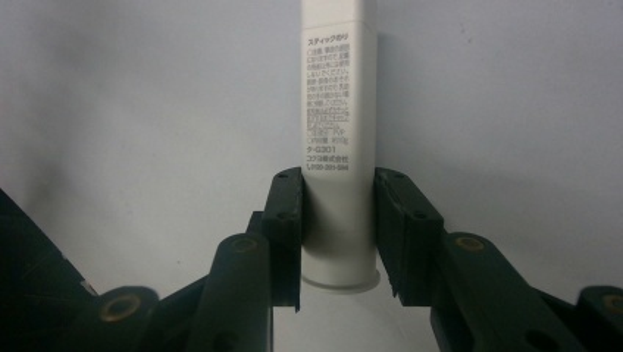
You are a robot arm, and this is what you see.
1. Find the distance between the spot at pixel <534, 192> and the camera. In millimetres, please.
I'd say 93 mm.
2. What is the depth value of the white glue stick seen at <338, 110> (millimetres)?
Estimated at 89 mm.
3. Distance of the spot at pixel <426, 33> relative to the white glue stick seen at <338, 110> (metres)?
Roughly 0.046 m.
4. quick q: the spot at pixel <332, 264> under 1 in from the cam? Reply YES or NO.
NO.
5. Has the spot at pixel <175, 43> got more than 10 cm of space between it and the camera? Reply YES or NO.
YES.
